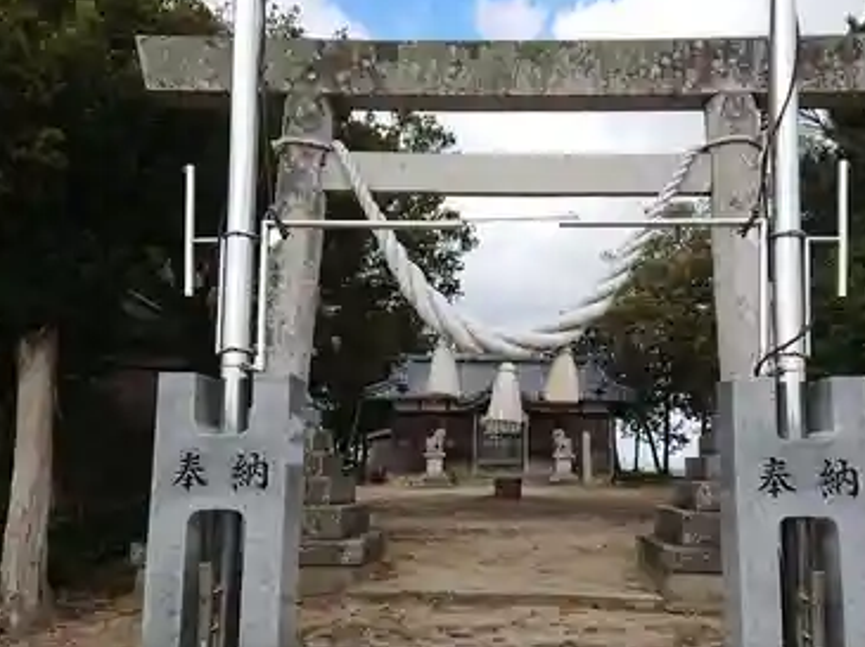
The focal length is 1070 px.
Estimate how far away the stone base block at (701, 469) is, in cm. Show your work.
Edge pixels: (684, 467), (719, 467)
Actual span ≈ 31.3 cm
Span in pixels = 719 − 684 = 35 px
Distance = focal length × actual span / span in pixels = 1070 × 31.3 / 35 = 956.9 cm
